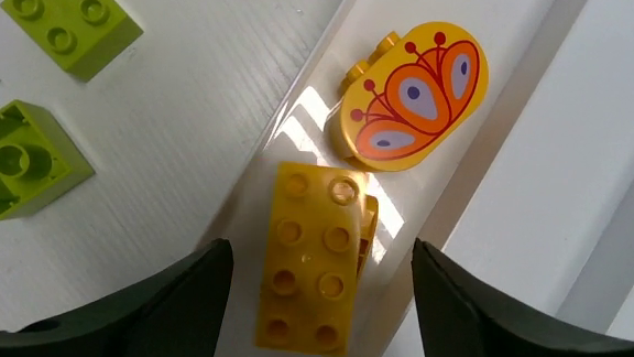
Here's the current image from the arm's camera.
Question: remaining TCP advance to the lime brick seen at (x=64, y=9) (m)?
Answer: 0.070

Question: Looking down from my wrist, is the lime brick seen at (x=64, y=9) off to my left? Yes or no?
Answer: yes

